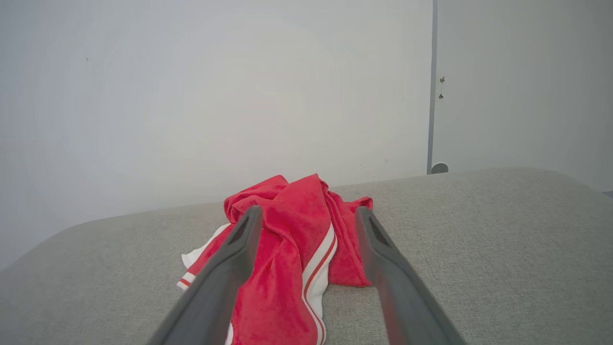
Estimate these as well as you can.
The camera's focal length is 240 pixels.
- Range to the door at x=522, y=82?
- Roughly 523 millimeters from the viewpoint.
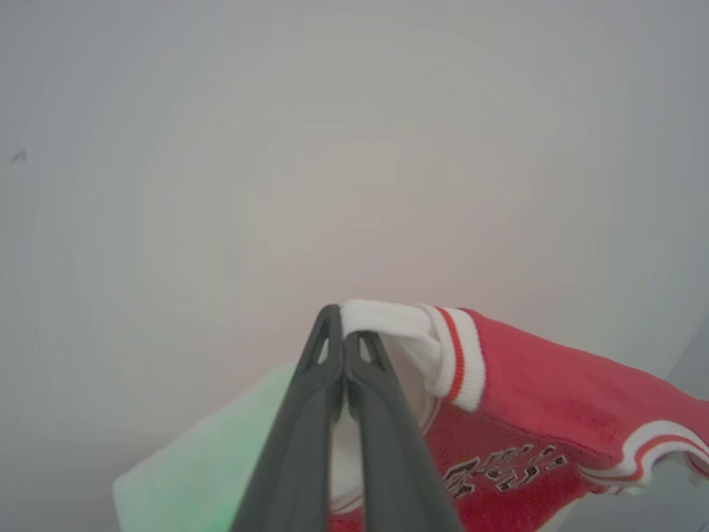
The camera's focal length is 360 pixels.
- Range to the spot at pixel x=173, y=370?
- Roughly 282 millimeters from the viewpoint.
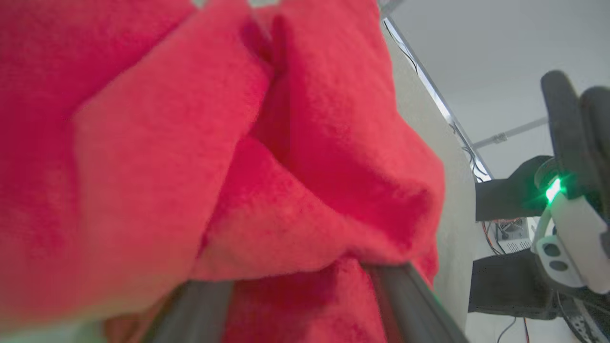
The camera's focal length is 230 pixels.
- Range to the spot at pixel x=448, y=264?
- Roughly 272 millimeters from the viewpoint.
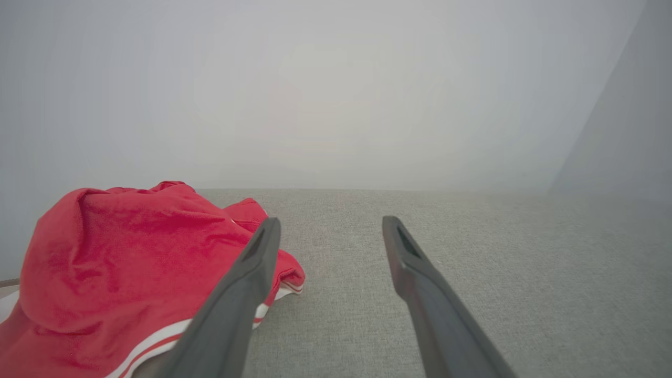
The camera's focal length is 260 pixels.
- Range to the flat striped hem at x=152, y=344?
- Roughly 170 millimeters from the viewpoint.
